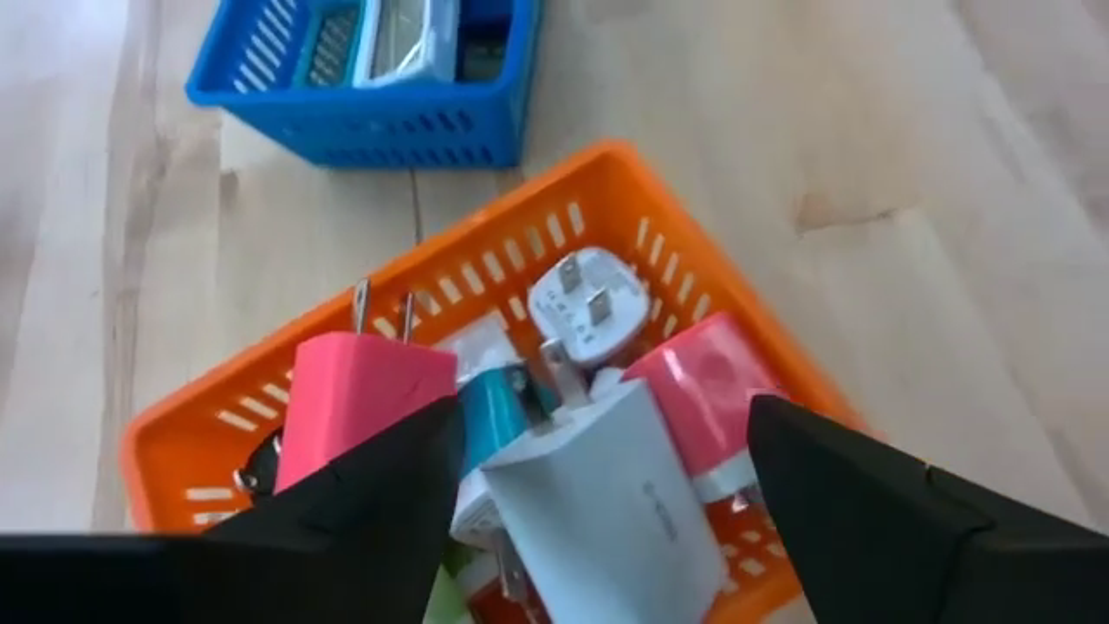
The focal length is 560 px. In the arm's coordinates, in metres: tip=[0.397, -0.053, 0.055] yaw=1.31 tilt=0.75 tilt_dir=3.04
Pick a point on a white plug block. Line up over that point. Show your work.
White plug block: pixel (586, 297)
Where the gripper would land: (611, 415)
Offset right in the image: about -0.007 m
Offset up in the image: about 0.039 m
Image right, in the arm's axes = (cos(yaw), sin(yaw)) = (cos(1.31), sin(1.31)) = (0.258, 0.966)
Image up, in the arm's axes = (-sin(yaw), cos(yaw)) = (-0.966, 0.258)
Move = offset right * image right + offset up * image up = -0.007 * (0.258, 0.966) + 0.039 * (-0.966, 0.258) = (-0.039, 0.003) m
Target = tip + move = (0.397, -0.053) + (-0.039, 0.003) = (0.358, -0.050) m
Length of the move = sqrt((-0.039)^2 + 0.003^2) = 0.039 m
Lined up already (within 0.02 m)? 0.039 >= 0.02, so no
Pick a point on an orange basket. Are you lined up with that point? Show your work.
Orange basket: pixel (598, 201)
Where the gripper would land: (611, 415)
Offset right in the image: about -0.003 m
Offset up in the image: about 0.065 m
Image right, in the arm's axes = (cos(yaw), sin(yaw)) = (cos(1.31), sin(1.31)) = (0.258, 0.966)
Image up, in the arm's axes = (-sin(yaw), cos(yaw)) = (-0.966, 0.258)
Move = offset right * image right + offset up * image up = -0.003 * (0.258, 0.966) + 0.065 * (-0.966, 0.258) = (-0.064, 0.014) m
Target = tip + move = (0.397, -0.053) + (-0.064, 0.014) = (0.333, -0.039) m
Length of the move = sqrt((-0.064)^2 + 0.014^2) = 0.066 m
Lined up (within 0.02 m)? 0.066 >= 0.02, so no
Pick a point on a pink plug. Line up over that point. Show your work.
Pink plug: pixel (706, 375)
Where the gripper would land: (611, 415)
Offset right in the image: about 0.019 m
Offset up in the image: about 0.010 m
Image right, in the arm's axes = (cos(yaw), sin(yaw)) = (cos(1.31), sin(1.31)) = (0.258, 0.966)
Image up, in the arm's axes = (-sin(yaw), cos(yaw)) = (-0.966, 0.258)
Move = offset right * image right + offset up * image up = 0.019 * (0.258, 0.966) + 0.010 * (-0.966, 0.258) = (-0.005, 0.021) m
Target = tip + move = (0.397, -0.053) + (-0.005, 0.021) = (0.392, -0.032) m
Length of the move = sqrt((-0.005)^2 + 0.021^2) = 0.022 m
Lined up already (within 0.02 m)? 0.022 >= 0.02, so no
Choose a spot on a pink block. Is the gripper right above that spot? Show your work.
Pink block: pixel (368, 378)
Where the gripper would land: (611, 415)
Offset right in the image: about -0.051 m
Offset up in the image: about 0.009 m
Image right, in the arm's axes = (cos(yaw), sin(yaw)) = (cos(1.31), sin(1.31)) = (0.258, 0.966)
Image up, in the arm's axes = (-sin(yaw), cos(yaw)) = (-0.966, 0.258)
Move = offset right * image right + offset up * image up = -0.051 * (0.258, 0.966) + 0.009 * (-0.966, 0.258) = (-0.022, -0.047) m
Target = tip + move = (0.397, -0.053) + (-0.022, -0.047) = (0.375, -0.100) m
Length of the move = sqrt((-0.022)^2 + (-0.047)^2) = 0.052 m
Lined up (within 0.02 m)? 0.052 >= 0.02, so no
